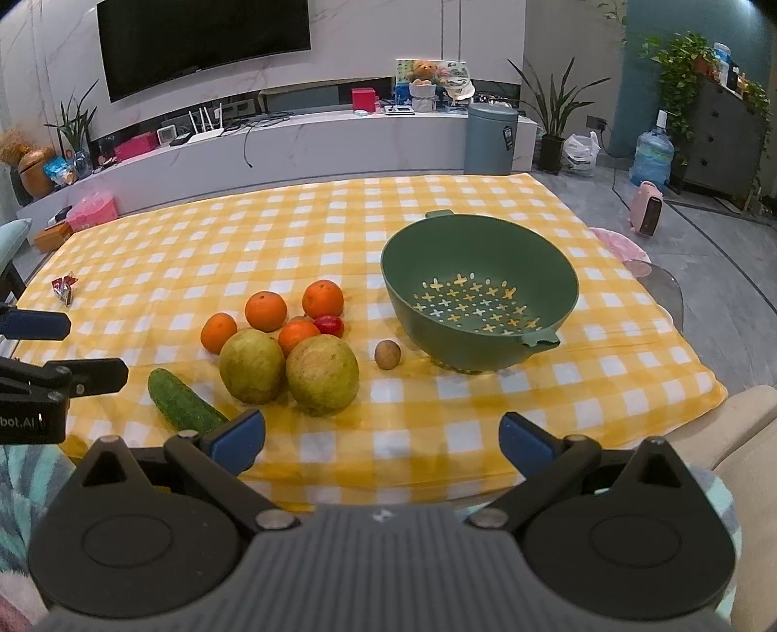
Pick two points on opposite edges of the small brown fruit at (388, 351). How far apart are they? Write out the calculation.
Physical span ≈ 3.0 cm
Edges: (388, 339), (388, 370)
Span in pixels = 370 - 339 = 31 px
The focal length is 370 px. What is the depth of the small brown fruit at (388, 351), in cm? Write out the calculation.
Distance from the camera = focal length · physical span / span in pixels = 370 · 3.0 / 31 = 35.8 cm
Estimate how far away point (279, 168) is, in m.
1.730
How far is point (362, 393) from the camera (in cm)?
33.5
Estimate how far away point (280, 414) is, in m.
0.317
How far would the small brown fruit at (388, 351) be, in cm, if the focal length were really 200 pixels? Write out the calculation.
Distance from the camera = focal length · physical span / span in pixels = 200 · 3.0 / 31 = 19.4 cm
